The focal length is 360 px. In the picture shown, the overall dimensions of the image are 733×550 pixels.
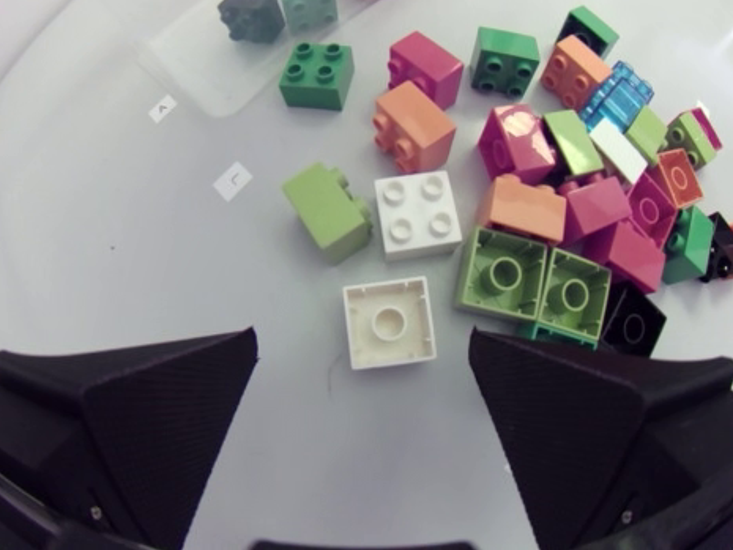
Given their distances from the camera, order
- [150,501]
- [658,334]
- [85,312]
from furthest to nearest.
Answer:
[85,312]
[658,334]
[150,501]

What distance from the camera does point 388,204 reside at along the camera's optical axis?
142mm

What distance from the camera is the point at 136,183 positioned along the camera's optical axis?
17.4cm

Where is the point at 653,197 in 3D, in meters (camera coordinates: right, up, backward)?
(0.147, 0.036, -0.136)

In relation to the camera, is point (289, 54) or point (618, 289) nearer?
point (618, 289)

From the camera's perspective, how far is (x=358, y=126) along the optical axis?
17.0 centimetres

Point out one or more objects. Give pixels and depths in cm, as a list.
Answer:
- white four-stud brick (418,213): 14.1 cm
- light green double brick (535,281): 13.2 cm
- pale green brick (327,210): 13.1 cm

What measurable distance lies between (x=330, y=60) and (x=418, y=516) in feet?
0.740

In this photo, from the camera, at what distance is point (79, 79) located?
0.656 feet

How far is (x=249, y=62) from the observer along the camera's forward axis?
181mm

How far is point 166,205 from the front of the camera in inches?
6.69

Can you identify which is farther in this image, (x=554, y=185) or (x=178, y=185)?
(x=178, y=185)

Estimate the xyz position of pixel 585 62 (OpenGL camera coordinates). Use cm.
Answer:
(11.6, 10.8, -13.6)

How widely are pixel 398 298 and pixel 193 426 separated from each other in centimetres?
9.2

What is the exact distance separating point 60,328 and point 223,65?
0.198 meters

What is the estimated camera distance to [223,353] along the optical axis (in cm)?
8.5

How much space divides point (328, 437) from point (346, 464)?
0.015m

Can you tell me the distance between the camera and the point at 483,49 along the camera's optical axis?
14.0 centimetres
